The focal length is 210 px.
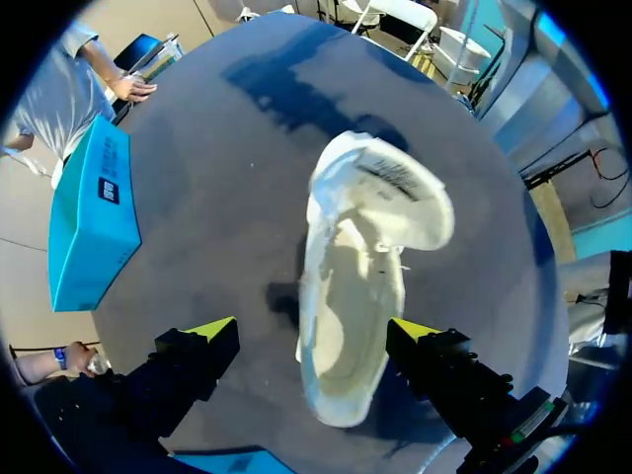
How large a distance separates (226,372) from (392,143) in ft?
1.310

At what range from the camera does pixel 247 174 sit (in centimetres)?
27.4

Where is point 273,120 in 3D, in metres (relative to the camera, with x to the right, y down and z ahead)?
(-0.065, -0.191, 0.287)

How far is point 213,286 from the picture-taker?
0.827 ft

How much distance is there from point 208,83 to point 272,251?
432 mm

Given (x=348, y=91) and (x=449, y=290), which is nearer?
(x=449, y=290)

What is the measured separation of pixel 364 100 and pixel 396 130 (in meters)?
0.079

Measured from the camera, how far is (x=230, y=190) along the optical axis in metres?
0.273

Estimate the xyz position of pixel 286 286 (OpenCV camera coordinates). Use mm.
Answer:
(-32, 53, 243)

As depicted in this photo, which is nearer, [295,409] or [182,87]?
[295,409]

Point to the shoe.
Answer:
(367, 268)

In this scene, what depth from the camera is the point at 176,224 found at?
27.4cm

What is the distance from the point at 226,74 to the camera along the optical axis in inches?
13.04

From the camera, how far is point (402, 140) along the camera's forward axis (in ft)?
0.851

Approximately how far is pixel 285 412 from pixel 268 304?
0.161 metres

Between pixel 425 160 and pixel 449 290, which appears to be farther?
pixel 425 160

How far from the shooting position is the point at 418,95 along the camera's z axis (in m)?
0.272

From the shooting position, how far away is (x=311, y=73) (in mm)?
301
